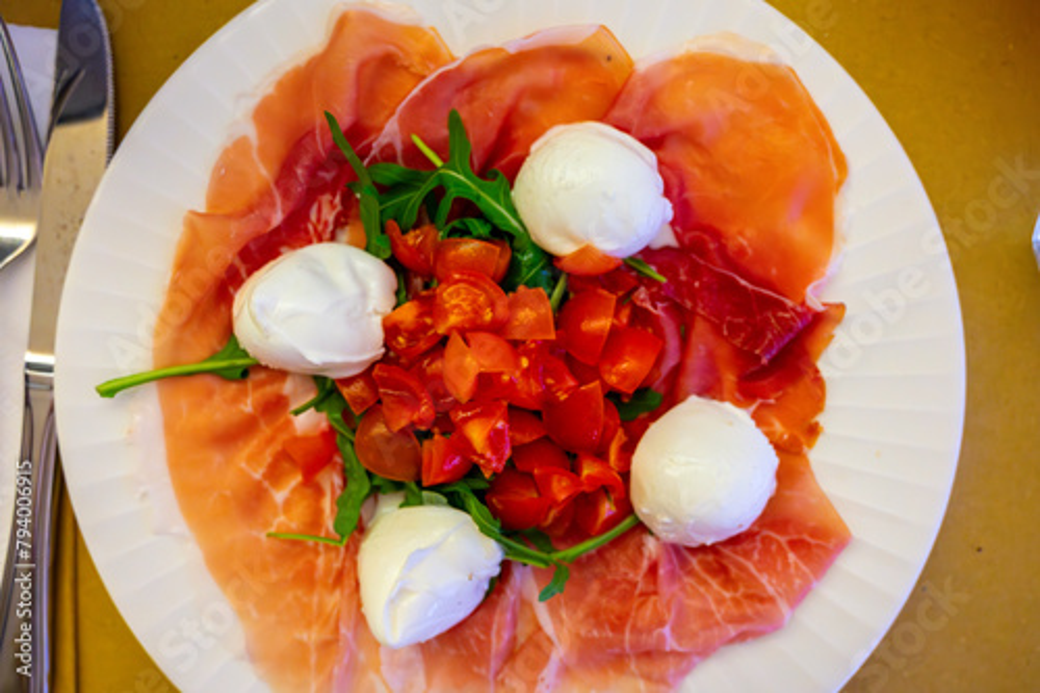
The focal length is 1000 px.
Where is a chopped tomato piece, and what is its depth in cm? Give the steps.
Location: (587, 323)
Edges: (577, 358), (595, 290)
Apparent span = √((595 - 577)² + (358 - 290)²) = 70 px
Real span ≈ 2.1 cm
Distance = focal length · real span / apparent span = 1000 · 2.1 / 70 = 30.0 cm
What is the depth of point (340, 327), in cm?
28.8
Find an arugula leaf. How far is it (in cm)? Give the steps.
Location: (213, 365)
Edges: (96, 390), (254, 358)
Apparent span = √((254 - 96)² + (390 - 358)²) = 161 px
Real span ≈ 4.9 cm
Distance = focal length · real span / apparent span = 1000 · 4.9 / 161 = 30.4 cm
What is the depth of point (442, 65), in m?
0.30
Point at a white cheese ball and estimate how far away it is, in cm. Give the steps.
Location: (317, 311)
Edges: (236, 327), (396, 290)
Apparent span = √((396 - 236)² + (327 - 290)²) = 164 px
Real span ≈ 4.7 cm
Distance = focal length · real span / apparent span = 1000 · 4.7 / 164 = 28.7 cm
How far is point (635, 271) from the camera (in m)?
0.31
